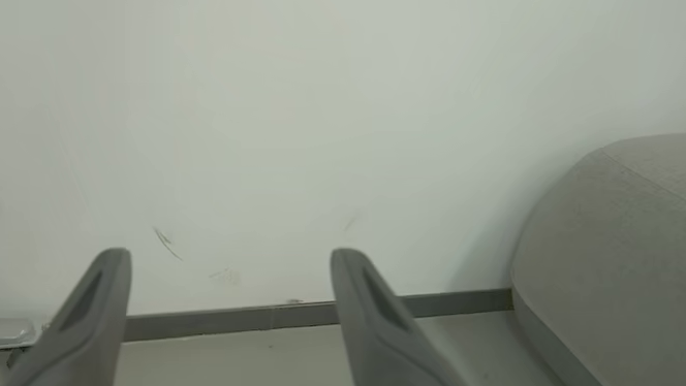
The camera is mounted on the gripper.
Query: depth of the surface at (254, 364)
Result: around 67.3 cm
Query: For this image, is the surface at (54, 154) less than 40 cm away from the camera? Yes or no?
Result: no
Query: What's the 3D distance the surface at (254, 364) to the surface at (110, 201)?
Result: around 28.9 cm
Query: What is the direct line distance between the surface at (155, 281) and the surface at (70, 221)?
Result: around 14.0 cm
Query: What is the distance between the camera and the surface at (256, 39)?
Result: around 53.2 cm
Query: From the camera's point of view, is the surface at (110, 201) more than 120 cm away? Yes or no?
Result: no
